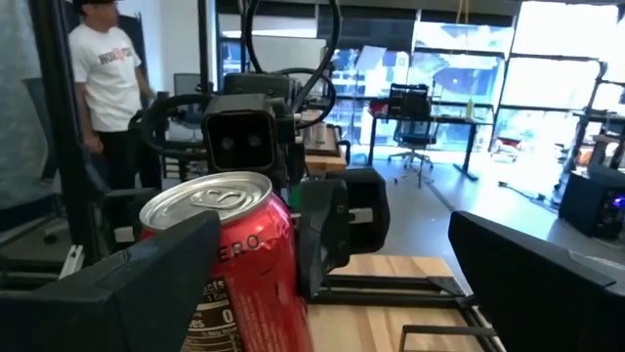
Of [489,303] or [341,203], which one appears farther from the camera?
[341,203]

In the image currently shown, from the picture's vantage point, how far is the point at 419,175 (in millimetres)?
4090

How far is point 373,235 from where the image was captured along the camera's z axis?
0.212 meters

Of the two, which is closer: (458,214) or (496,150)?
(458,214)

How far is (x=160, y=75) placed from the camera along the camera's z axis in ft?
11.600

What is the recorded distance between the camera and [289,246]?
0.127 metres

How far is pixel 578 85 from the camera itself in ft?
12.985

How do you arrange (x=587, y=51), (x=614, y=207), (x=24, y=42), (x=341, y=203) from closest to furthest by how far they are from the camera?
(x=341, y=203) → (x=24, y=42) → (x=614, y=207) → (x=587, y=51)

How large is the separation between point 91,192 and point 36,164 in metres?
2.400

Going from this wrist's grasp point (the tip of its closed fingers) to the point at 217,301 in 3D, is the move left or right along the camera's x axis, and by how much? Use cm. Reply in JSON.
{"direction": "left", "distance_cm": 4.4}

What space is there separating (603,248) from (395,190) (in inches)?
71.58

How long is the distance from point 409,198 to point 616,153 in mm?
1880

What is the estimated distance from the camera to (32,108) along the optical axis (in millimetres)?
2263

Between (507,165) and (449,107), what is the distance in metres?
1.143

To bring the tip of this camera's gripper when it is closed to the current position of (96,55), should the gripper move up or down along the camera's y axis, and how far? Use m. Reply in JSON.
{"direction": "up", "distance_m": 0.638}

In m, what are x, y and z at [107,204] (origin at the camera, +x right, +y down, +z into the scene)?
(-0.128, 0.020, 0.198)

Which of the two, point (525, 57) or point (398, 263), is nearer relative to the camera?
point (398, 263)

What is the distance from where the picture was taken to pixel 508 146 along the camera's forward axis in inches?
169.07

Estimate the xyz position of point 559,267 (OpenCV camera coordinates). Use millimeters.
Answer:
(53, 20, 66)

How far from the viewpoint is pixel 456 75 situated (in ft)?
13.443

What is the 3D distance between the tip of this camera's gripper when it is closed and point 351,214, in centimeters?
10.0

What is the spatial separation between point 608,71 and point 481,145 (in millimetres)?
1500

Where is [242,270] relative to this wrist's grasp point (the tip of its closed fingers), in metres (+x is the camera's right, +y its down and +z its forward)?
(-0.035, 0.016, 0.004)

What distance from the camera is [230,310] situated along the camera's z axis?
116 millimetres

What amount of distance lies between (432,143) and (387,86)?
3.144 feet

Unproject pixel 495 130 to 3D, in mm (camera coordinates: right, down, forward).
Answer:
(2533, -583, 4299)

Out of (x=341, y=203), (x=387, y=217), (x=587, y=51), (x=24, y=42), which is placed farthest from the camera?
(x=587, y=51)
